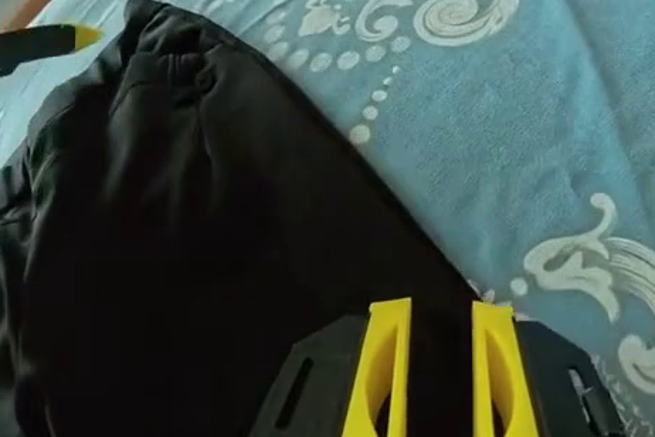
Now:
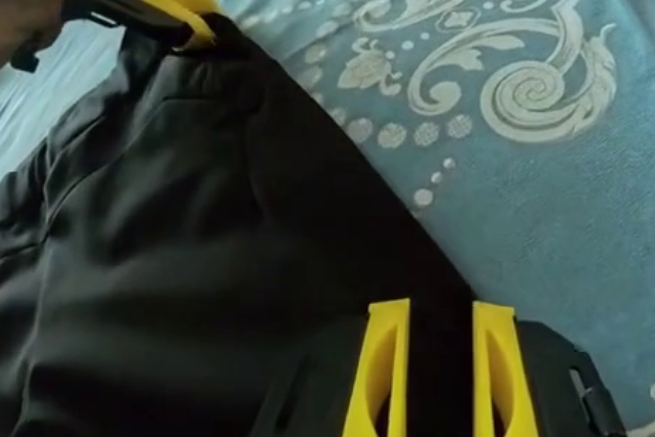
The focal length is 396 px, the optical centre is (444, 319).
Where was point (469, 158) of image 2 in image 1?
[412, 63]
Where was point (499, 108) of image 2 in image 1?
[429, 27]
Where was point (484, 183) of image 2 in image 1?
[425, 77]
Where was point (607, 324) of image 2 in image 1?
[541, 156]
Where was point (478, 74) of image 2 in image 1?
[409, 8]
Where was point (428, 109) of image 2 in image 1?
[374, 37]
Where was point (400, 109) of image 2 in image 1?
[352, 41]
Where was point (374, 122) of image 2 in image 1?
[333, 54]
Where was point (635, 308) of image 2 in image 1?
[561, 142]
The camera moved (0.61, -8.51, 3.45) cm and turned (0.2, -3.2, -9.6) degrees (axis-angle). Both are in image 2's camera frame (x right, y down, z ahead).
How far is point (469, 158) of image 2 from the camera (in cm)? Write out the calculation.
Match in image 1: (412, 63)
Lens distortion: too large to triangulate
Depth ≈ 20.0 cm
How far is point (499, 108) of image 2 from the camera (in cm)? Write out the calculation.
Match in image 1: (429, 27)
Lens distortion: too large to triangulate
Depth ≈ 20.2 cm
